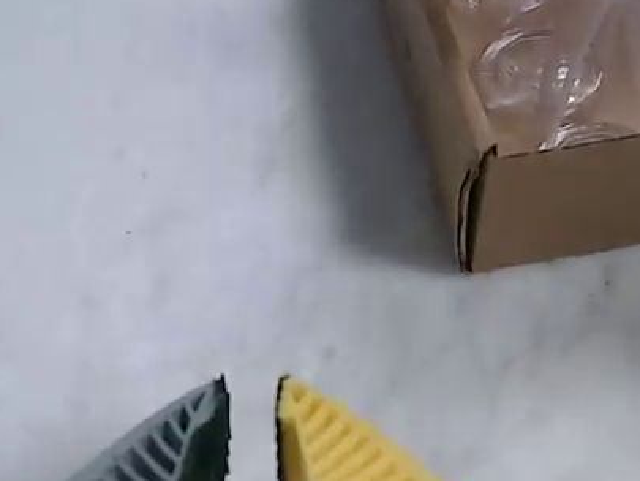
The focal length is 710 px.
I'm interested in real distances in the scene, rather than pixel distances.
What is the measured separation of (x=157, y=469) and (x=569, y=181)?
0.372 ft

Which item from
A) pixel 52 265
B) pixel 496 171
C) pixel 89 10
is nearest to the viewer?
pixel 496 171

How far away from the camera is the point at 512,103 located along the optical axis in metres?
0.224

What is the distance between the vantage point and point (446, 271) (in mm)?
196

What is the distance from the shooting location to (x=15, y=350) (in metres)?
0.192

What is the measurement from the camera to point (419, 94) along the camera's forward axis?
0.208 m

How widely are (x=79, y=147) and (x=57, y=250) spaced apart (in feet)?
0.130

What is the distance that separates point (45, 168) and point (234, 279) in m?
0.078

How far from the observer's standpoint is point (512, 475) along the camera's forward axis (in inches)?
6.53

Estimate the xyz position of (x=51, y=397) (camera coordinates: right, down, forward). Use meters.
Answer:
(-0.071, 0.042, 0.184)

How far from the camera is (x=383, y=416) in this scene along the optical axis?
0.575 ft

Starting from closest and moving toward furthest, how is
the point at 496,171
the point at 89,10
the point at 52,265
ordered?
the point at 496,171, the point at 52,265, the point at 89,10

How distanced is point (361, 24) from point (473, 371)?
0.130m

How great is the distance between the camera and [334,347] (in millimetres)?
186

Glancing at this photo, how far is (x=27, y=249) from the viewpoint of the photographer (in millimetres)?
210

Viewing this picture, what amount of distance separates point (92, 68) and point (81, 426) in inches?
5.15

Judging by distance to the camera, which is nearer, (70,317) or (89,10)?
(70,317)

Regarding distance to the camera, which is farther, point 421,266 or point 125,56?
point 125,56

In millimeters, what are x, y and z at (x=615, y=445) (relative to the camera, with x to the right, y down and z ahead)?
(68, 47, 168)

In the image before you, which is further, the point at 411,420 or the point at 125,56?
the point at 125,56

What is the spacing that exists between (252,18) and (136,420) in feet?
0.488

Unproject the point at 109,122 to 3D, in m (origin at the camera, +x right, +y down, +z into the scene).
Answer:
(-0.070, -0.039, 0.235)

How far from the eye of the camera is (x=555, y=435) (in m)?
0.170
